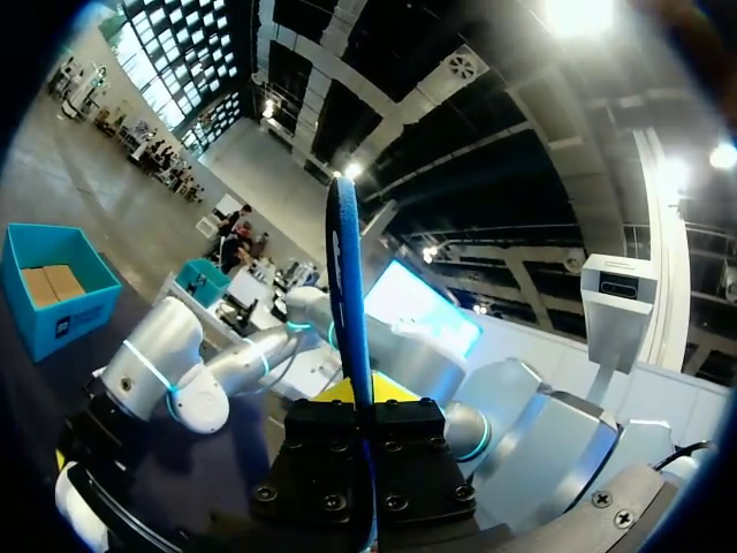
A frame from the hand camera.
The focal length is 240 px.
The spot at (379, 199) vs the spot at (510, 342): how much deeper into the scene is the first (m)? 5.1 meters.
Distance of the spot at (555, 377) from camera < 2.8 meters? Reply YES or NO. YES.
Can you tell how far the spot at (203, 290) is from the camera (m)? 1.2 meters.
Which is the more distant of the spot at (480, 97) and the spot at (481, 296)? The spot at (481, 296).
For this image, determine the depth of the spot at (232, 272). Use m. 4.1 meters.
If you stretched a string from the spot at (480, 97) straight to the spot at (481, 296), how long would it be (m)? 6.1 meters.
